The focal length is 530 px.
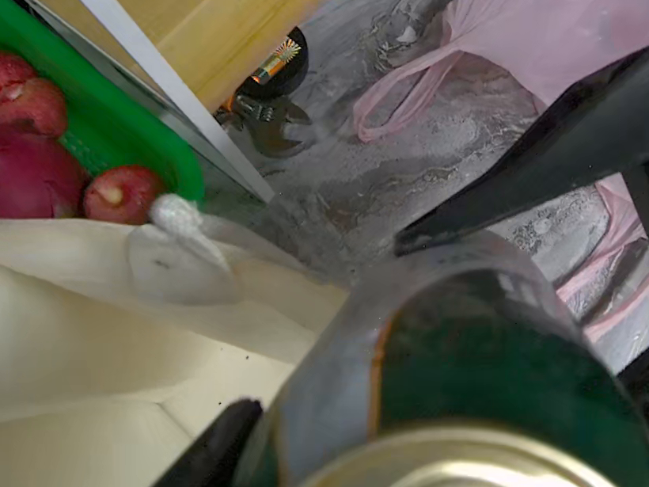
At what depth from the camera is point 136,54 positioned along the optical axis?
0.29 metres

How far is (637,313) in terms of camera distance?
1.388 ft

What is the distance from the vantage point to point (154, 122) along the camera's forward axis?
44.2 centimetres

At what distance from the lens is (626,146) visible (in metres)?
0.10

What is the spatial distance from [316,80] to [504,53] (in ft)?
0.65

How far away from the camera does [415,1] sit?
542 mm

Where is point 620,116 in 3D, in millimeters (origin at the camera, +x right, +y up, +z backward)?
(64, 25, -102)

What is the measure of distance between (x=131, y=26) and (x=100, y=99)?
203mm

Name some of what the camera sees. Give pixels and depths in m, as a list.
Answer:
- dragon fruit (9, 173): 0.462 m

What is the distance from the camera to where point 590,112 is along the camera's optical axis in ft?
0.34

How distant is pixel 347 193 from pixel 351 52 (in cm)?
14.5

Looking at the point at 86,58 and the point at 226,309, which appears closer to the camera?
the point at 226,309

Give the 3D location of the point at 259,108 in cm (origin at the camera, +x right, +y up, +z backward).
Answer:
(-6.0, 12.4, -53.0)

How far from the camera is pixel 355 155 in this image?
512 mm

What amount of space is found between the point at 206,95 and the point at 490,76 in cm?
28.6

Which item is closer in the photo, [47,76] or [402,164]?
[402,164]

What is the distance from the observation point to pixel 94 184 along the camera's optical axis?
1.581 feet

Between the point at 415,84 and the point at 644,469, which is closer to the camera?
the point at 644,469
